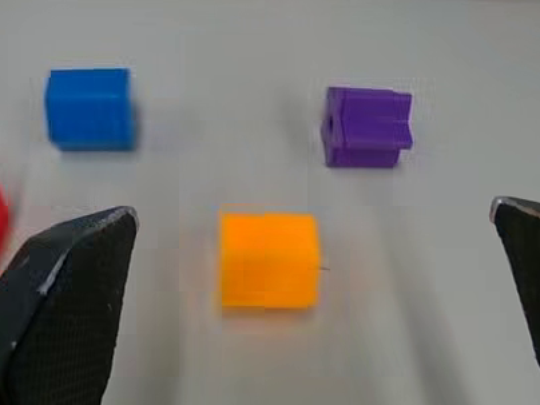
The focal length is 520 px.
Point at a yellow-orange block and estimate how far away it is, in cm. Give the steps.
Position in the image: (269, 258)
Opposite edges: (219, 261), (321, 261)
Size in the image = 321 - 219 = 102 px
Physical size ≈ 3.1 cm
Distance = focal length · physical size / size in the image = 520 · 3.1 / 102 = 15.8 cm
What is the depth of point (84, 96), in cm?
19.3
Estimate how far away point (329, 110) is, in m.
0.23
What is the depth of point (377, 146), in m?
0.22
